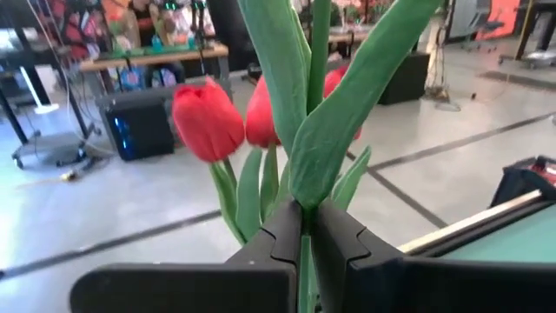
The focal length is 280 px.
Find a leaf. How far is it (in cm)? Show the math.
Position in the image: (248, 220)
Edge pixels: (237, 194), (259, 195)
Span in pixels = √((259 - 237)² + (195 - 194)²) = 22 px
Physical span ≈ 1.3 cm
Depth = focal length · physical span / span in pixels = 280 · 1.3 / 22 = 16.5 cm
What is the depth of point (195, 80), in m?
2.924
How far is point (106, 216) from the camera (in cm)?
193.1
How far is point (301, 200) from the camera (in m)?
0.095
